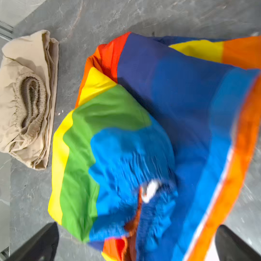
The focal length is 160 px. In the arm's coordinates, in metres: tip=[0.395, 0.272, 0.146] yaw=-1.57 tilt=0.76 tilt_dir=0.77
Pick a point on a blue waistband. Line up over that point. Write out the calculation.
Blue waistband: pixel (128, 157)
Going straight down, the gripper lands at: (189, 189)
Error right in the picture: about -0.037 m
Error up in the picture: about 0.037 m
Picture right, in the arm's axes = (cos(yaw), sin(yaw)) = (cos(-1.57), sin(-1.57)) = (0.001, -1.000)
Picture up, in the arm's axes = (-sin(yaw), cos(yaw)) = (1.000, 0.001)
Move = error right * picture right + error up * picture up = -0.037 * (0.001, -1.000) + 0.037 * (1.000, 0.001) = (0.037, 0.037) m
Goal = tip + move = (0.395, 0.272) + (0.037, 0.037) = (0.432, 0.309) m
Distance to move = sqrt(0.037^2 + 0.037^2) = 0.052 m
Lined up to begin with (within 0.02 m)? 0.052 >= 0.02, so no
